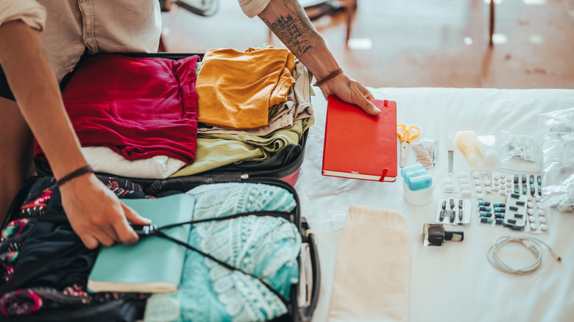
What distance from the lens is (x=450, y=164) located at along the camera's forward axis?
118 centimetres

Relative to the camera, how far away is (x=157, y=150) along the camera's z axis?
1.04 metres

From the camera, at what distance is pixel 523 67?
1.96 metres

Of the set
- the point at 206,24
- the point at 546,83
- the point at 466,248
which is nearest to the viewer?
the point at 466,248

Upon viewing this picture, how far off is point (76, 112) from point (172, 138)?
0.27 m

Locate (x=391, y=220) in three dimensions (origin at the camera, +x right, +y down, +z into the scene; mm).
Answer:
(266, 152, 1050)

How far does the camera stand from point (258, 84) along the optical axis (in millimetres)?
1194

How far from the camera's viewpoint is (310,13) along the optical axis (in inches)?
88.2

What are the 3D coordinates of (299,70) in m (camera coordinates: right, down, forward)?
(0.04, -0.28, 1.26)

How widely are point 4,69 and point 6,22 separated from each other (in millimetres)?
97

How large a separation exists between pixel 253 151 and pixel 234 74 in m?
0.28

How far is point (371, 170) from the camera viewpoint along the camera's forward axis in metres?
1.10

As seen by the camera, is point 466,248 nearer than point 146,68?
Yes

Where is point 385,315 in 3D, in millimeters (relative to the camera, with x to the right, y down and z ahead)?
(214, 336, 904)

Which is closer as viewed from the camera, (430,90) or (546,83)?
(430,90)

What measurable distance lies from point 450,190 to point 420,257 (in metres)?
0.23

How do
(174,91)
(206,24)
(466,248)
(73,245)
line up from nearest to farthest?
(73,245), (466,248), (174,91), (206,24)

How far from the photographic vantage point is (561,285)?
0.92 m

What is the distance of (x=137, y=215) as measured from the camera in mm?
853

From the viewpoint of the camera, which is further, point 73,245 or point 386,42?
point 386,42

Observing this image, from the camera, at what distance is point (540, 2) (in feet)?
7.36

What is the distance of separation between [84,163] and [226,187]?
298mm

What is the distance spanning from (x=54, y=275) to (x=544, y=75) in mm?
2072
